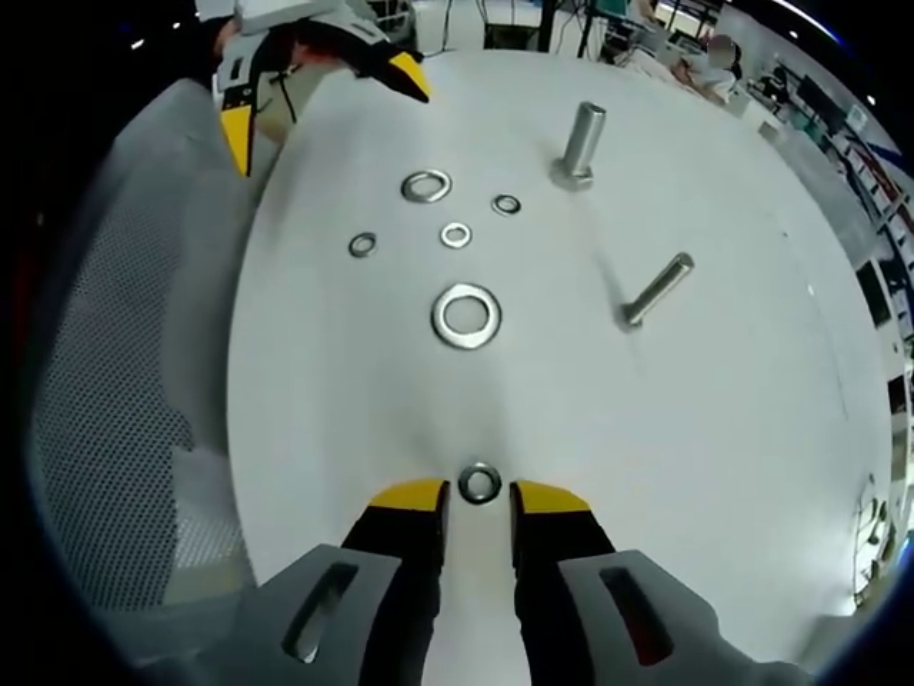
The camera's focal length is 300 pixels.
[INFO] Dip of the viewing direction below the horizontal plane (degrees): 69°
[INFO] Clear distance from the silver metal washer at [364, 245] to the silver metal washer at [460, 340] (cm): 5.3 cm
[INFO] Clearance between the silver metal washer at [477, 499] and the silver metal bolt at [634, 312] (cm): 10.1 cm
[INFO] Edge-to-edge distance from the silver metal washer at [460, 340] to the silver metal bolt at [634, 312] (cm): 6.7 cm
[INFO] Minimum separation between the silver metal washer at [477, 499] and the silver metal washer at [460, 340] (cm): 5.3 cm
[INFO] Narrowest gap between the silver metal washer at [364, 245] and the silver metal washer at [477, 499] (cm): 12.7 cm
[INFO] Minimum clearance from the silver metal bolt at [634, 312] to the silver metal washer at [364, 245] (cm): 14.5 cm
